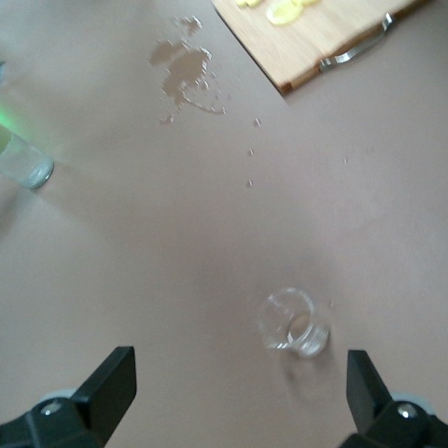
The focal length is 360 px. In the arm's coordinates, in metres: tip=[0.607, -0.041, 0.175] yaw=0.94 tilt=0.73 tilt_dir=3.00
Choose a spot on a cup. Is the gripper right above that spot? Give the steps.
Cup: pixel (289, 322)
Spot straight below the gripper: (338, 389)
Gap right in the image ~ -0.041 m
Gap up in the image ~ 0.063 m
Image right, in the arm's axes = (cos(yaw), sin(yaw)) = (cos(0.94), sin(0.94)) = (0.590, 0.808)
Image up, in the arm's axes = (-sin(yaw), cos(yaw)) = (-0.808, 0.590)
Move = gap right * image right + gap up * image up = -0.041 * (0.590, 0.808) + 0.063 * (-0.808, 0.590) = (-0.075, 0.004) m
Goal = tip + move = (0.607, -0.041) + (-0.075, 0.004) = (0.532, -0.037) m
Distance to move = sqrt((-0.075)**2 + 0.004**2) = 0.075 m
Lined up (within 0.02 m)? 0.075 >= 0.02, so no
